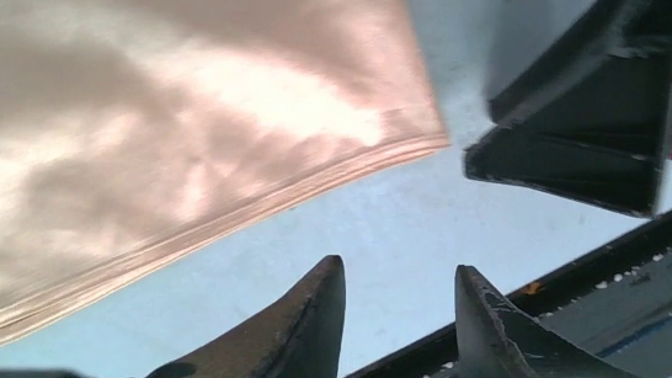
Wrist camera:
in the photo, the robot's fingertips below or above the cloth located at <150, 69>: below
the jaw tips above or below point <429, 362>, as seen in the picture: above
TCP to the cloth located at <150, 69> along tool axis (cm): 10.4
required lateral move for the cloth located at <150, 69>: left
